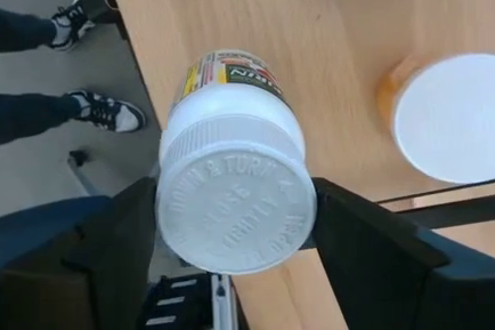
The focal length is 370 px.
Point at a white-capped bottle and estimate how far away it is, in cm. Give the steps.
Location: (232, 204)
Edge pixels: (159, 162), (305, 162)
Size in pixels = 305 − 159 = 146 px
Actual size ≈ 3.9 cm
Depth = focal length × actual size / size in pixels = 370 × 3.9 / 146 = 9.9 cm
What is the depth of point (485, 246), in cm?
32.2
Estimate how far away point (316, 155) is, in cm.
19.9
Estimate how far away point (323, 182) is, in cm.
10.1
